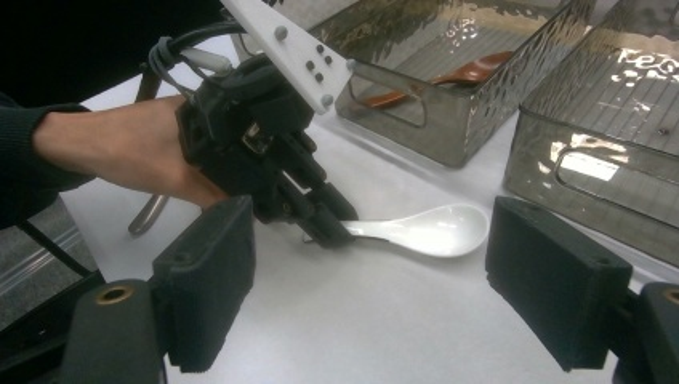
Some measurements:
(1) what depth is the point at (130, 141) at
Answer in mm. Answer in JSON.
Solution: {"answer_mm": 218}
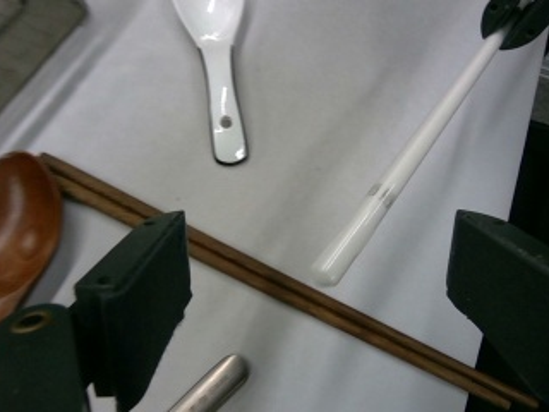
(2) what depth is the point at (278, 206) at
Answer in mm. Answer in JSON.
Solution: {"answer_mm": 183}
